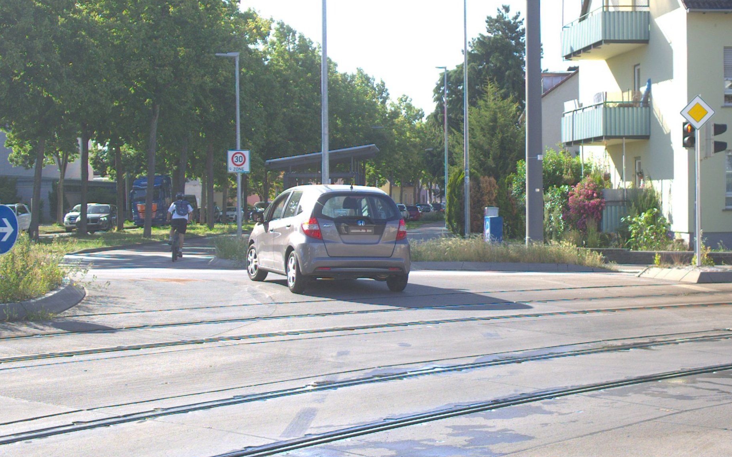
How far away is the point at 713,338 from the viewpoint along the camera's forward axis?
13961mm

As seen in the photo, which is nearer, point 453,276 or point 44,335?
point 44,335

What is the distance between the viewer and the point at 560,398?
399 inches

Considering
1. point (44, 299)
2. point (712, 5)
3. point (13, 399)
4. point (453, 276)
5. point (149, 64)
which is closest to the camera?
point (13, 399)

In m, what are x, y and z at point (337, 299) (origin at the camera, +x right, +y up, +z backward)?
(-0.39, -0.94, -18.36)

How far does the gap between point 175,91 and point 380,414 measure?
45012 mm

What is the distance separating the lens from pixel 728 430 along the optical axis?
8.91 metres

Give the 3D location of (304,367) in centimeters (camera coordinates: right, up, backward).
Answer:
(-53, -118, -1163)

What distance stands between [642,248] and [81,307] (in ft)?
57.5

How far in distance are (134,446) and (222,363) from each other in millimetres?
3787

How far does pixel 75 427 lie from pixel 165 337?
5.01m

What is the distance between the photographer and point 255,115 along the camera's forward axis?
62856 mm

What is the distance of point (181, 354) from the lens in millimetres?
12595

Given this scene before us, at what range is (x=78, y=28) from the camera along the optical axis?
161 feet

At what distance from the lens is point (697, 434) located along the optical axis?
8.63m

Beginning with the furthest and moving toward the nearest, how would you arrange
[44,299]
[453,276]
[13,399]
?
[453,276] → [44,299] → [13,399]

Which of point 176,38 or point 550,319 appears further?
point 176,38

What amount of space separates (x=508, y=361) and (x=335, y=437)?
3.96 m

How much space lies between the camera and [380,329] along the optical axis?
14.9 meters

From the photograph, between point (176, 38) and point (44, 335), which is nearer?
point (44, 335)

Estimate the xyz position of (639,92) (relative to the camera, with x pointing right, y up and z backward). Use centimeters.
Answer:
(787, 390, -3930)

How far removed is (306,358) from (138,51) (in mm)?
38621

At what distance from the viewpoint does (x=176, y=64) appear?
51.9m
